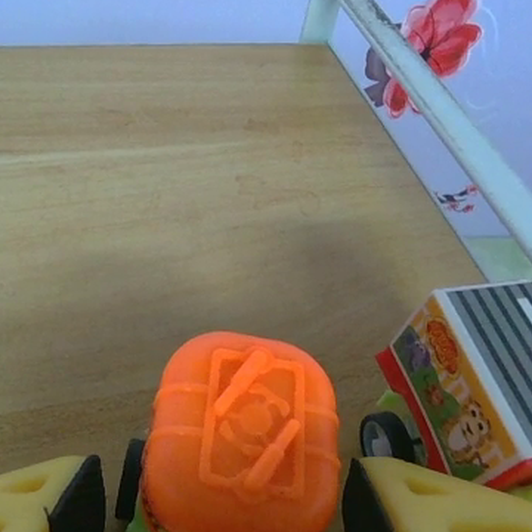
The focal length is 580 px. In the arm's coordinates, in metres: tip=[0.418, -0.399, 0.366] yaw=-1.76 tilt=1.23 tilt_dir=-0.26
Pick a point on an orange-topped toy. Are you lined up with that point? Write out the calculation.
Orange-topped toy: at (241, 447)
Going straight down, the gripper lands at: (225, 448)
Gap right in the image ≈ -0.001 m
Gap up in the image ≈ -0.009 m
Image right, in the arm's axes = (cos(yaw), sin(yaw)) = (cos(-1.76), sin(-1.76)) = (-0.188, -0.982)
Image up, in the arm's axes = (-sin(yaw), cos(yaw)) = (0.982, -0.188)
Move = gap right * image right + gap up * image up = -0.001 * (-0.188, -0.982) + (-0.009) * (0.982, -0.188) = (-0.009, 0.003) m
New position = tip + move = (0.418, -0.399) + (-0.009, 0.003) = (0.409, -0.396) m
Distance to move = sqrt((-0.009)^2 + 0.003^2) = 0.009 m
Lined up (within 0.02 m)? 0.009 < 0.02, so yes
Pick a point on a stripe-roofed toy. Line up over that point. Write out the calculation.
Stripe-roofed toy: at (515, 379)
Going straight down, the gripper lands at: (225, 448)
Gap right in the image ≈ 0.039 m
Gap up in the image ≈ 0.004 m
Image right, in the arm's axes = (cos(yaw), sin(yaw)) = (cos(-1.76), sin(-1.76)) = (-0.188, -0.982)
Image up, in the arm's axes = (-sin(yaw), cos(yaw)) = (0.982, -0.188)
Move = gap right * image right + gap up * image up = 0.039 * (-0.188, -0.982) + 0.004 * (0.982, -0.188) = (-0.003, -0.039) m
New position = tip + move = (0.418, -0.399) + (-0.003, -0.039) = (0.415, -0.438) m
Distance to move = sqrt((-0.003)^2 + (-0.039)^2) = 0.039 m
Lined up before moving (within 0.02 m)? 0.039 >= 0.02, so no
